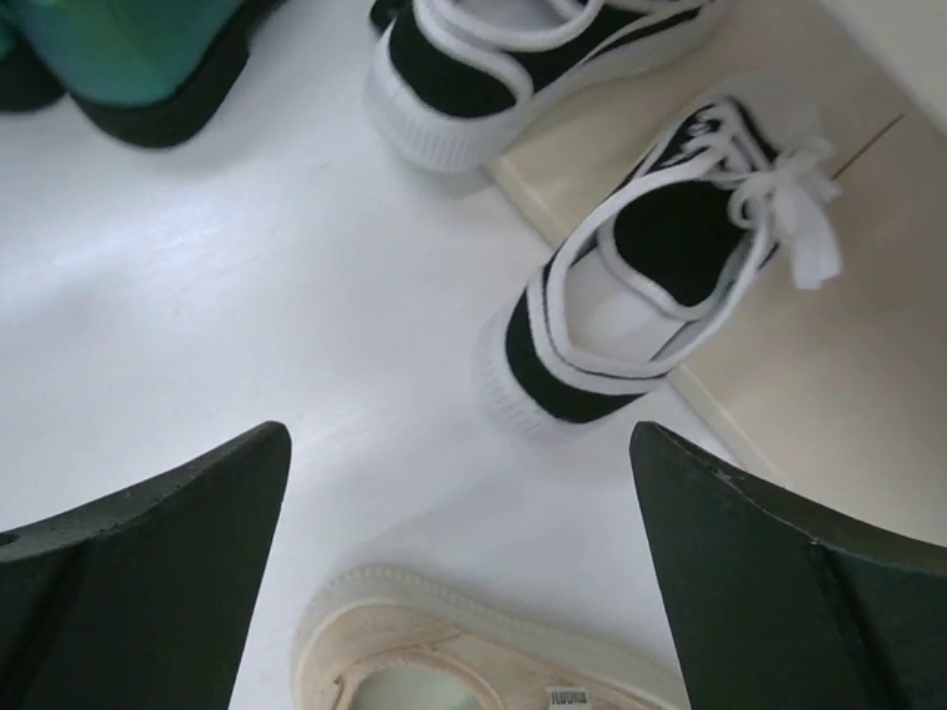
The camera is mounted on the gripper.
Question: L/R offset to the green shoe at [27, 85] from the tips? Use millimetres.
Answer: 227 millimetres to the left

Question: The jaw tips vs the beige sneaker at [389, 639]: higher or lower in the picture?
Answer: higher

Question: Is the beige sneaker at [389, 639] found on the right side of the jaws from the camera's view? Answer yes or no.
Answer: no

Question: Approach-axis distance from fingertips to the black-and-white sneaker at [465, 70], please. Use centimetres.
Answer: 17.6 centimetres

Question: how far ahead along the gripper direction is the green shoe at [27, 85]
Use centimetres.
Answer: 22.2 centimetres

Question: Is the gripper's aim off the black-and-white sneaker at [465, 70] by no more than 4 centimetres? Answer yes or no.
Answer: yes

